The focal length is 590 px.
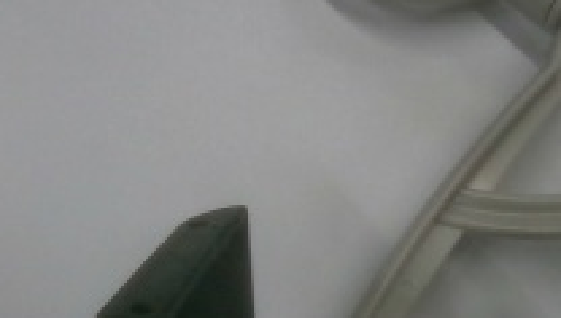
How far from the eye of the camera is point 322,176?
14.2 centimetres

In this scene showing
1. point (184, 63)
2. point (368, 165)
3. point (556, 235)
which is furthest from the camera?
point (184, 63)

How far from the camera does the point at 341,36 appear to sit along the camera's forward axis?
15.8 cm

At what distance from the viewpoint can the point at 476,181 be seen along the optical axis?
4.82 inches

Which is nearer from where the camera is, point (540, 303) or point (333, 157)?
point (540, 303)

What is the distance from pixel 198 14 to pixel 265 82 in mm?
29

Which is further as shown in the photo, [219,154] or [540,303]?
[219,154]

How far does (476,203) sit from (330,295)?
0.038 metres

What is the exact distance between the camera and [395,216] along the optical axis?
13.5 cm

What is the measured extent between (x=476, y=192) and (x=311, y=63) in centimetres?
5.8

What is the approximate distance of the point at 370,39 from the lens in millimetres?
156

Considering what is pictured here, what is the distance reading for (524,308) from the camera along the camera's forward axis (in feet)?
0.398

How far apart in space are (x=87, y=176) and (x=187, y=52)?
0.041 m

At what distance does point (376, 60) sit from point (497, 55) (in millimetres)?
32

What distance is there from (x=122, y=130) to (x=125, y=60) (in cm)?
2.1

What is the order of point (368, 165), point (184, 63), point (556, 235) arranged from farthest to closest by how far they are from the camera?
point (184, 63)
point (368, 165)
point (556, 235)

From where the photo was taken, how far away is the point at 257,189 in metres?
0.144

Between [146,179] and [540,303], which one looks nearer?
[540,303]

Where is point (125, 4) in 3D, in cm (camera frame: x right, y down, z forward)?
(-4.1, -4.2, 17.3)

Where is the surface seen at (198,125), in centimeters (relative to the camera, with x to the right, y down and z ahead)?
(-2.0, -0.8, 15.3)

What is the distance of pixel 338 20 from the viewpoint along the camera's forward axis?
16.0 centimetres

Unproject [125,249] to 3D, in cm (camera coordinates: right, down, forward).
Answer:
(-3.5, 2.1, 14.3)

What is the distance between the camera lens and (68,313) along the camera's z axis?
0.138 meters
